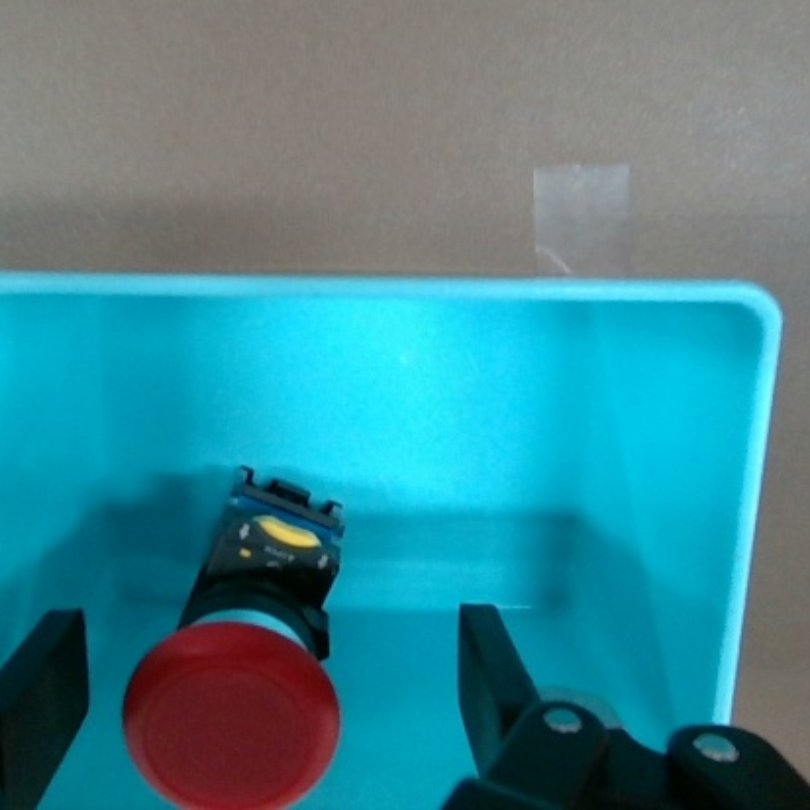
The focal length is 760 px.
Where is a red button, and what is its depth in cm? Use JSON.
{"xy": [230, 707], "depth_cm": 12.6}
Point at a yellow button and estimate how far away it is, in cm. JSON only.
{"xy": [287, 534], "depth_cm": 16.4}
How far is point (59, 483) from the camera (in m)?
0.174
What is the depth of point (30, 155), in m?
0.188
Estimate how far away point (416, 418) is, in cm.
19.9
